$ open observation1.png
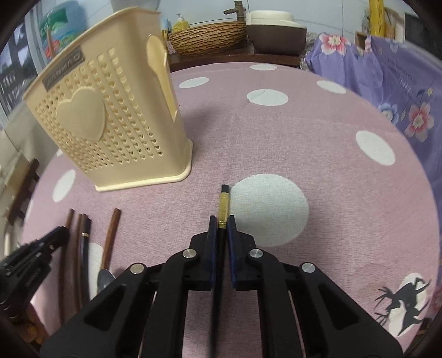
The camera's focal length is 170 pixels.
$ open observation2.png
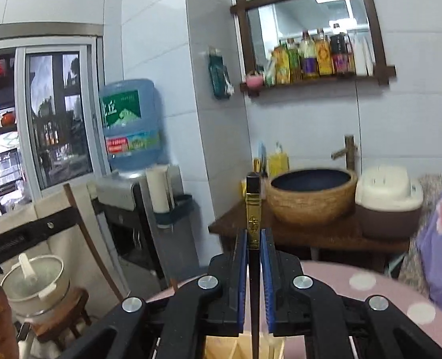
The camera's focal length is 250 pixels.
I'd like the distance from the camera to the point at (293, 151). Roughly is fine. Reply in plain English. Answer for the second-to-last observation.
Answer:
Roughly 0.17 m from the viewpoint.
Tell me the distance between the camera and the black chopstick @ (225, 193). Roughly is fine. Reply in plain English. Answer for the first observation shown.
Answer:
I'd say 0.15 m.
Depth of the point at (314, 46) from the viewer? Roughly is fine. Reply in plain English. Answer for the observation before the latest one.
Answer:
I'd say 0.43 m.
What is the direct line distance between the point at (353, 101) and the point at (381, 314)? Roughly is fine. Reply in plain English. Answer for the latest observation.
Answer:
Around 1.15 m.
